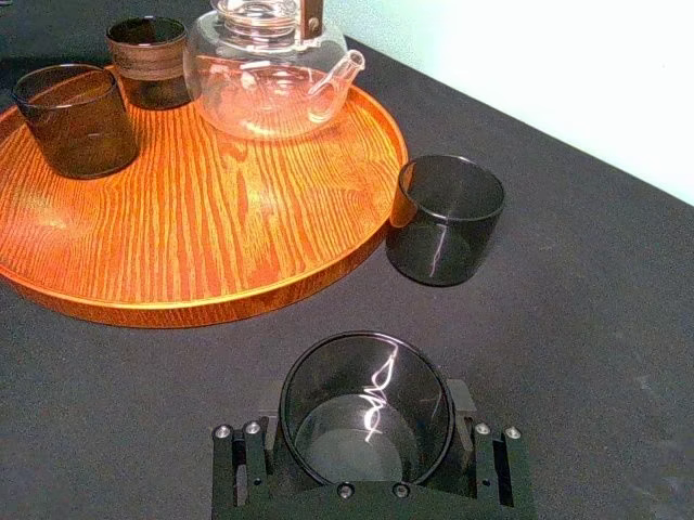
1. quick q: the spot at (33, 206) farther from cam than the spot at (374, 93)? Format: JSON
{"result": false}
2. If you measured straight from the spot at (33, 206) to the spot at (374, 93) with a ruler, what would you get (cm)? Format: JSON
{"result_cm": 32.3}
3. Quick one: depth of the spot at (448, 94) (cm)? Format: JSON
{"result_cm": 45.6}
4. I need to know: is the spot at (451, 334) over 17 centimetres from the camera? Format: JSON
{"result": true}
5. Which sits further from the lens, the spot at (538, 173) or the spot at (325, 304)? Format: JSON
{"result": "spot at (538, 173)"}
